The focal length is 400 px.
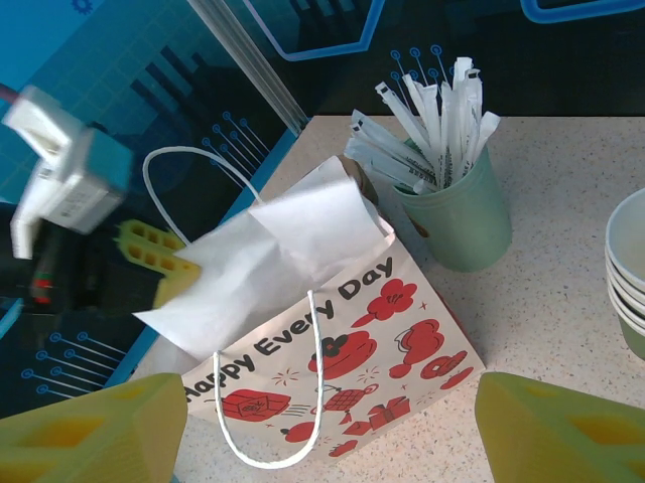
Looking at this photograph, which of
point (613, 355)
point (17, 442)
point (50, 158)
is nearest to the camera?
point (17, 442)

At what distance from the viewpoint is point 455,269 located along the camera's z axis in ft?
1.653

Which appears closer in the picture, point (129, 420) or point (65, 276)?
point (129, 420)

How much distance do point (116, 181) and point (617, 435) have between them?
0.220 m

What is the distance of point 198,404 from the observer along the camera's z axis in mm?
297

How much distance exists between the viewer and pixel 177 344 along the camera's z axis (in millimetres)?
307

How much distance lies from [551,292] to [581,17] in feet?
1.014

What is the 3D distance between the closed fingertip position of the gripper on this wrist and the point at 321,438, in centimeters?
34.3

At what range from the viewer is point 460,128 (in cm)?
39.7

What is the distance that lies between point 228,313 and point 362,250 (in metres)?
0.112

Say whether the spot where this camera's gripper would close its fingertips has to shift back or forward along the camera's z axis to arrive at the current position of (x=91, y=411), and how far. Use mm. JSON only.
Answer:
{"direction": "back", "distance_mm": 22}

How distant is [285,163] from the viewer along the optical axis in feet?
2.809

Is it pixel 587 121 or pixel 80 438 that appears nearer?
pixel 80 438

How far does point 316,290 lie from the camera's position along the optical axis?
25.3 cm

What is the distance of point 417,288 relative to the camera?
0.293m

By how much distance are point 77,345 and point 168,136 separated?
0.433 meters

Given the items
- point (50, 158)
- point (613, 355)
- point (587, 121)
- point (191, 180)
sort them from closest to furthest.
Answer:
point (50, 158) < point (613, 355) < point (587, 121) < point (191, 180)

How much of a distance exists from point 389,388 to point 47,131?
0.330 meters

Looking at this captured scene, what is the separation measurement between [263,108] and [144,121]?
0.271 m

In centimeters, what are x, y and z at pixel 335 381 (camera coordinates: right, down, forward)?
(0.9, 11.5, 33.1)

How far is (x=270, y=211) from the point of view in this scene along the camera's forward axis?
26.1 cm

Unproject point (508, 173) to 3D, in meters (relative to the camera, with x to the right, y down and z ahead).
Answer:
(0.257, -0.101, 0.547)

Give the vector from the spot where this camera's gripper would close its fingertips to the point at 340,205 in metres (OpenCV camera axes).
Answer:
(0.009, -0.060, 0.158)

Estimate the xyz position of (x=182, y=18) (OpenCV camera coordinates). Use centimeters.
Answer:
(-26.4, -42.5, 73.1)

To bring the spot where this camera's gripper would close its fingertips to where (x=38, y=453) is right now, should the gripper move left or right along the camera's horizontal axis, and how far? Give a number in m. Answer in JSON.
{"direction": "left", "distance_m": 0.044}

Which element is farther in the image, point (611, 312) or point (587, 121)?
point (587, 121)

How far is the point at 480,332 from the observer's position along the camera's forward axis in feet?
1.477
